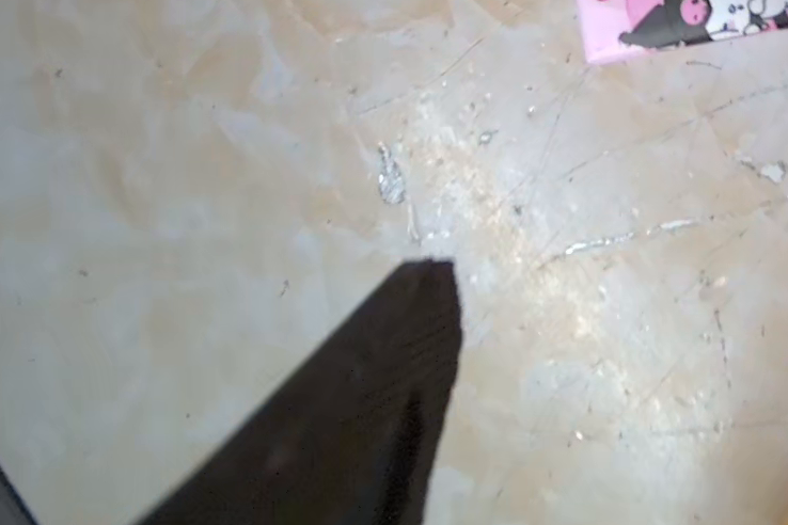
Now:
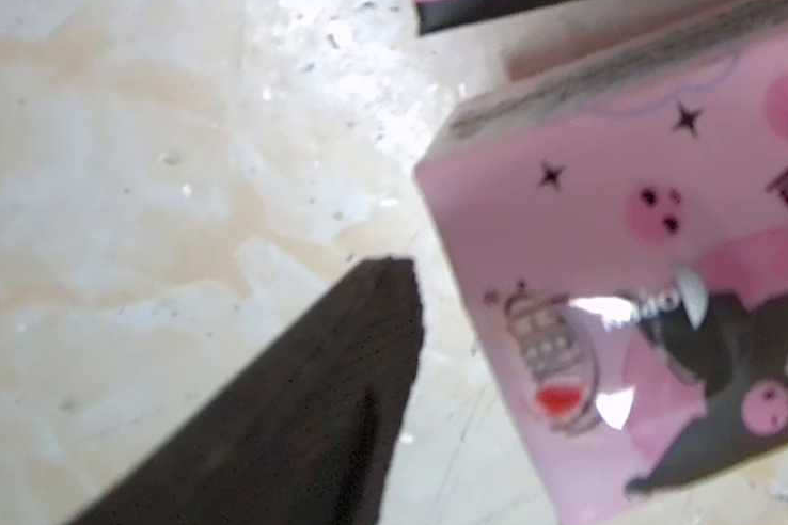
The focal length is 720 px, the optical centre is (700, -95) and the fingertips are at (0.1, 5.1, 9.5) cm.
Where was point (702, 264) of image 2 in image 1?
out of view
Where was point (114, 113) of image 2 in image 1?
out of view
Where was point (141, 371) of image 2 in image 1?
[392, 71]
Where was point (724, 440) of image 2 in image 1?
[670, 21]
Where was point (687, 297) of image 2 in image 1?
out of view
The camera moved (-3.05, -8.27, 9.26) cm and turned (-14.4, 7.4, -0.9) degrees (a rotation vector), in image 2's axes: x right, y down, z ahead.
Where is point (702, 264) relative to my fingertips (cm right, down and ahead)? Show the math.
Match in image 1: out of view, so can't triangulate
Depth by eye ≈ 8.8 cm
Right of the camera ≈ 0.0 cm
Down from the camera ≈ 4.1 cm
From the fingertips = (right, down, depth) − fingertips = (0.0, 4.1, 8.8) − (0.1, 5.1, 9.5) = (-0.1, -1.0, -0.7) cm
Between the fingers? maybe
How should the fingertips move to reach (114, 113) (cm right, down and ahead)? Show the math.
Match in image 1: out of view, so can't triangulate
Depth by eye ≈ 11.3 cm
Right of the camera ≈ -9.2 cm
Down from the camera ≈ 3.1 cm
From the fingertips = (right, down, depth) − fingertips = (-9.2, 3.1, 11.3) − (0.1, 5.1, 9.5) = (-9.3, -2.0, 1.8) cm
Between the fingers? no
